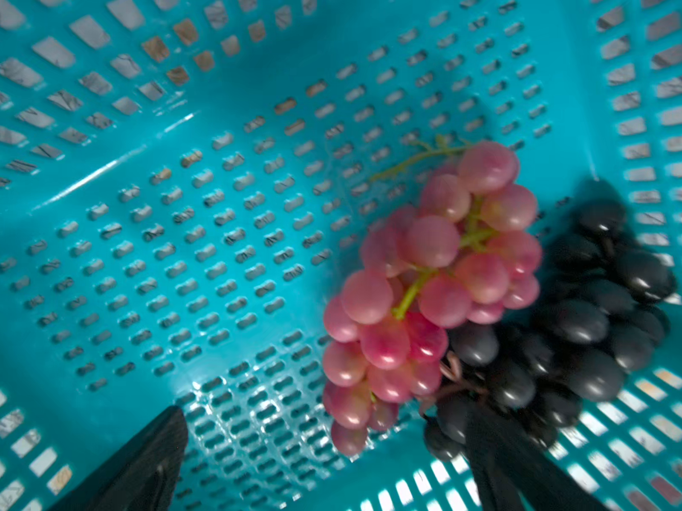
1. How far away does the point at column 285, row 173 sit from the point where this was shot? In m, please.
About 0.146 m
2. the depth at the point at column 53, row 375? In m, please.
About 0.145 m
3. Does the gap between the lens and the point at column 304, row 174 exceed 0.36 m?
No
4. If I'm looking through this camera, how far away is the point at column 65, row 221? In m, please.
About 0.126 m
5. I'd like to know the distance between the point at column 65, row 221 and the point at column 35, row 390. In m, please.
About 0.089 m
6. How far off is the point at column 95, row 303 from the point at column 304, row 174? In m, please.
About 0.126 m
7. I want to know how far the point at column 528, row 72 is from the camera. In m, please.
About 0.157 m
